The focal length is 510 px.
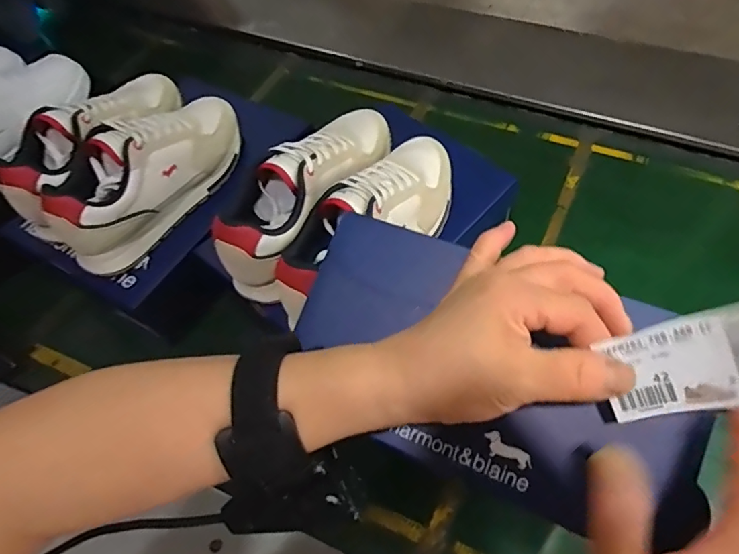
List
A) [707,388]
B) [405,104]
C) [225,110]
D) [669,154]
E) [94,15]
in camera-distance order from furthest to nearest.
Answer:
[94,15], [405,104], [669,154], [225,110], [707,388]

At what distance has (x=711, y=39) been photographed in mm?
1900

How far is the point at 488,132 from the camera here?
86.3 cm

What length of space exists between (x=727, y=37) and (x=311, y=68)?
185.0 cm

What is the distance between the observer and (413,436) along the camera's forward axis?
28.7 centimetres

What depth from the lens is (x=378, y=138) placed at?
2.046 ft

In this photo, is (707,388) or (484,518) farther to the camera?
(484,518)

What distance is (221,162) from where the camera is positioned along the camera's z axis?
66.8 cm

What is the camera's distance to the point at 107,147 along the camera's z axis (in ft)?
1.890

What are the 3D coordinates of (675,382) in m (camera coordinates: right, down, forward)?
(0.136, 0.047, 0.215)

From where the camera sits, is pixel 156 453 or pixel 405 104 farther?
pixel 405 104

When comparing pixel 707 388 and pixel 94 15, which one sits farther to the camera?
pixel 94 15

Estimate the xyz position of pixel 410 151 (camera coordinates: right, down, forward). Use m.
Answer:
(0.050, -0.150, 0.605)

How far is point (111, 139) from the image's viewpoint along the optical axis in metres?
0.580

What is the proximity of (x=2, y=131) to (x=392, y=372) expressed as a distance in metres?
0.678

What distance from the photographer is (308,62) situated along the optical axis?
99.2 cm

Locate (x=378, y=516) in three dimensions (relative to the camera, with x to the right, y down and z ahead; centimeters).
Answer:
(1.0, 25.3, 53.7)

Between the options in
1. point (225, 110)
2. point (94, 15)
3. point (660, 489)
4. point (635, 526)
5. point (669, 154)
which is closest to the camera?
point (635, 526)

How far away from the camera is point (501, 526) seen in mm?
532

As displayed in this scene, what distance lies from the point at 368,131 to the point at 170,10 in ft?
2.959

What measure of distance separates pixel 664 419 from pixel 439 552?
0.360m

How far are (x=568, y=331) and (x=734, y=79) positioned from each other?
93.0 cm

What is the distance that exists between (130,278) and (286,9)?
0.975 meters
